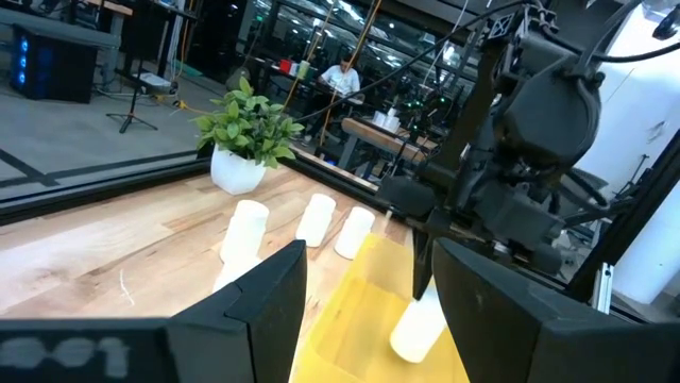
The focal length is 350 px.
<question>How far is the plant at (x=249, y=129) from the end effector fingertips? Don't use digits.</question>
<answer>Four hundred forty-six millimetres.</answer>
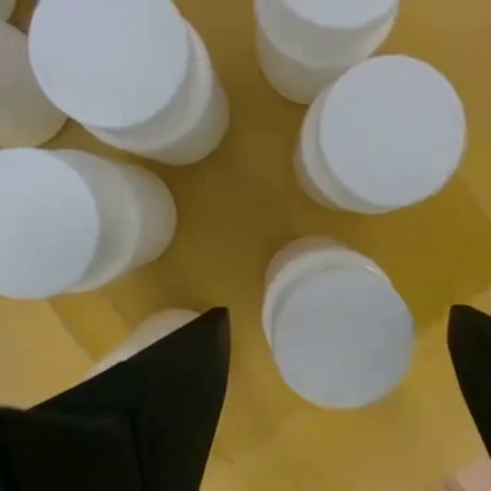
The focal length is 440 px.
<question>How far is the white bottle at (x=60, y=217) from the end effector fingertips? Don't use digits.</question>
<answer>Seventy-two millimetres.</answer>
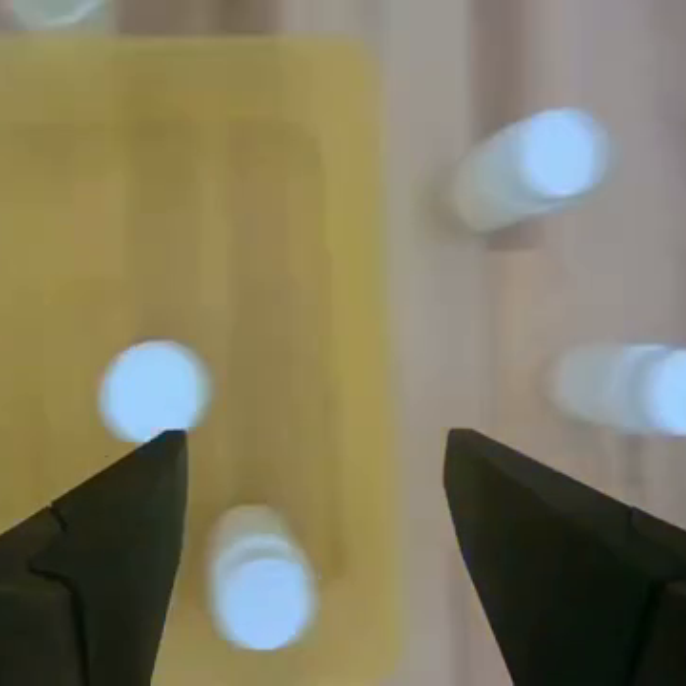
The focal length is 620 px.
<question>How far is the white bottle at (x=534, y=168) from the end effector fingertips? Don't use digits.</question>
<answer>One hundred eighty-six millimetres.</answer>
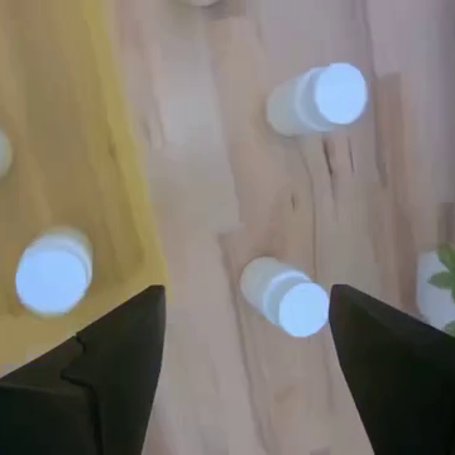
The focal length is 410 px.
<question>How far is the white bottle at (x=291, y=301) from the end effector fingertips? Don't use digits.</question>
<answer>One hundred fifty-two millimetres.</answer>
